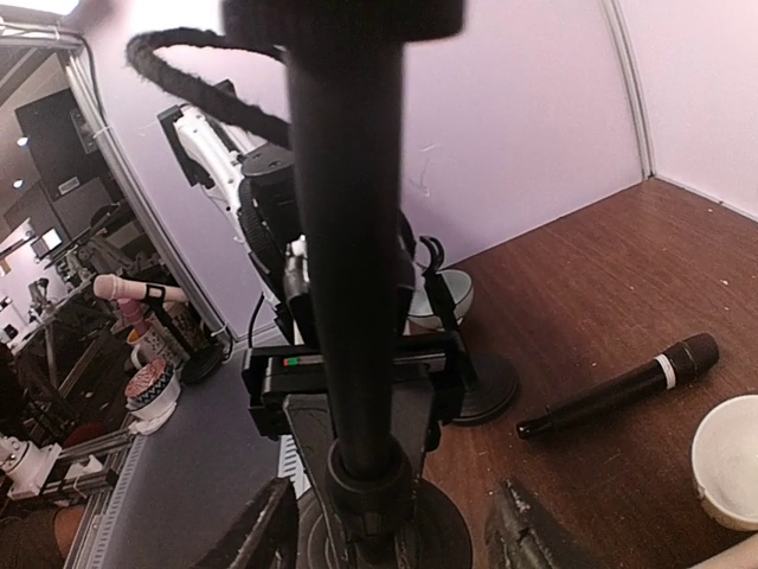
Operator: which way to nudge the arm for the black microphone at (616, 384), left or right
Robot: right
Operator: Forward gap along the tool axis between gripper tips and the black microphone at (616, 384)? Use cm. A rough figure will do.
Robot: 22
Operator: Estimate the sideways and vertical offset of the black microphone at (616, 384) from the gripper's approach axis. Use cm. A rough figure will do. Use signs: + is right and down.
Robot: [23, 15]
